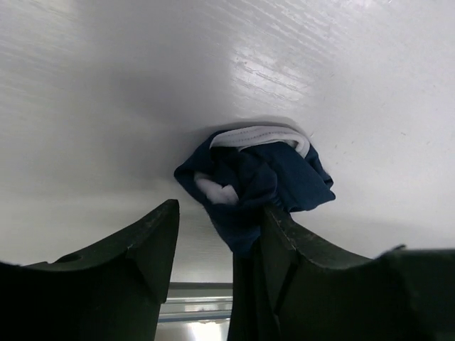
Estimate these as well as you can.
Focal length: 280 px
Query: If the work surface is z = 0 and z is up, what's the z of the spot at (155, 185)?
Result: 0 millimeters
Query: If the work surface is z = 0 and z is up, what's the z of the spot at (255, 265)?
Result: 42 millimeters
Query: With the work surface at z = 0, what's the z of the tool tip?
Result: 21 millimeters
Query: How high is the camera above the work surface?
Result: 108 millimeters
